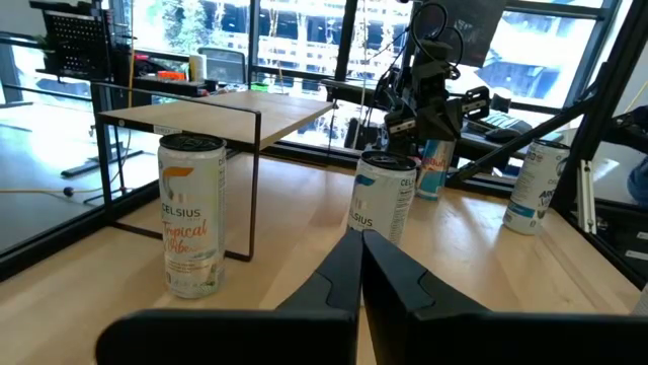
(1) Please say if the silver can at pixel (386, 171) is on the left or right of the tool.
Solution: right
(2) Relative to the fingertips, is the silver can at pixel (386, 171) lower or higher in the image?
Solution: higher
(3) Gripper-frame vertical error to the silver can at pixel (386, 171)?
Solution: 3.5 centimetres down
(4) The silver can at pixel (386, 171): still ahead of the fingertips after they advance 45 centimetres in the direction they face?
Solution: no
